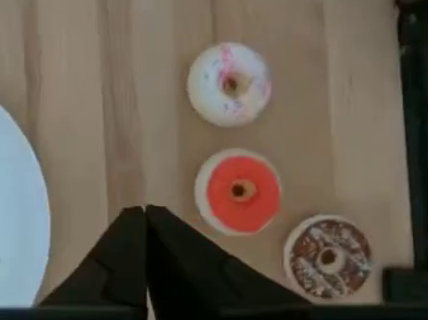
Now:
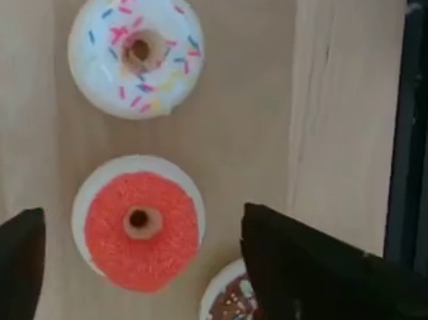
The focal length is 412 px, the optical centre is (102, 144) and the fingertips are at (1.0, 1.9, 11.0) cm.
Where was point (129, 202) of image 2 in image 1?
[234, 176]
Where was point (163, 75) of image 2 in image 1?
[249, 96]
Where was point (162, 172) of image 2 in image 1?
[253, 157]
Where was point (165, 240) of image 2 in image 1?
[257, 201]
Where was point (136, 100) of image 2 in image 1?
[234, 111]
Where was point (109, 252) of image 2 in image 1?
[223, 207]
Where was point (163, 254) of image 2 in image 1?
[257, 210]
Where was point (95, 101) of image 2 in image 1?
[207, 115]
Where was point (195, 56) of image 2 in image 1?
[267, 85]
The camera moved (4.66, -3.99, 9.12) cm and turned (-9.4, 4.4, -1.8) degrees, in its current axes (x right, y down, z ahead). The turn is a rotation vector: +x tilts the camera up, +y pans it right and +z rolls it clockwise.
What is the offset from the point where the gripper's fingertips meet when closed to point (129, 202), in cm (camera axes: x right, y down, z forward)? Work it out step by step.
Match in image 1: (234, 176)
Lens distortion: small
Without the rotation = (234, 176) rotated by (9.4, -4.4, 1.8) degrees = (200, 112)
Disparity in y = 112 - 202 = -90 px
Pixels from centre = 112 - 144 = -32 px
Depth = (focal length × move down - pixels from centre × move ahead) / disparity = (412 × (-3.99) - (-32) × 9.12) / (-90) = (-1643.88 - (-291.84)) / (-90) = -1352.04 / (-90) = 15.0 cm
Right of the camera = (x - centre x) × depth / focal length = (129 - 102) × 15.0 / 412 = 1.0 cm
Down from the camera = (y - centre y) × depth / focal length = (202 - 144) × 15.0 / 412 = 2.1 cm
From the fingertips = (right, down, depth) - fingertips = (1.0, 2.1, 15.0) - (1.0, 1.9, 11.0) = (0.0, 0.2, 4.0) cm
Between the fingers? no
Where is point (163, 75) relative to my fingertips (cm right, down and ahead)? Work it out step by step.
Match in image 1: (249, 96)
Lens distortion: small
Without the rotation = (249, 96) rotated by (9.4, -4.4, 1.8) degrees = (221, 32)
Disparity in x = 221 - 163 = 58 px
Pixels from centre = 221 - 102 = 119 px
Depth = (focal length × move right - pixels from centre × move ahead) / disparity = (412 × 4.66 - 119 × 9.12) / 58 = (1919.92 - 1085.28) / 58 = 834.64 / 58 = 14.4 cm
Right of the camera = (x - centre x) × depth / focal length = (163 - 102) × 14.4 / 412 = 2.1 cm
Down from the camera = (y - centre y) × depth / focal length = (75 - 144) × 14.4 / 412 = -2.4 cm
From the fingertips = (right, down, depth) - fingertips = (2.1, -2.4, 14.4) - (1.0, 1.9, 11.0) = (1.1, -4.3, 3.4) cm
Between the fingers? no
